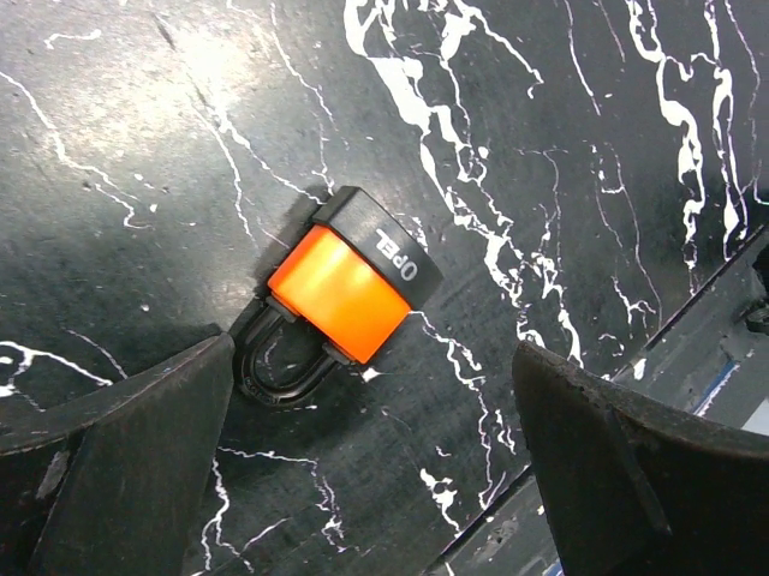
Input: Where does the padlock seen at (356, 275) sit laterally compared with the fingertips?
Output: left by 0.4 centimeters
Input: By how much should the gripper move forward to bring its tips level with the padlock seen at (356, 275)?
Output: 1.4 centimeters
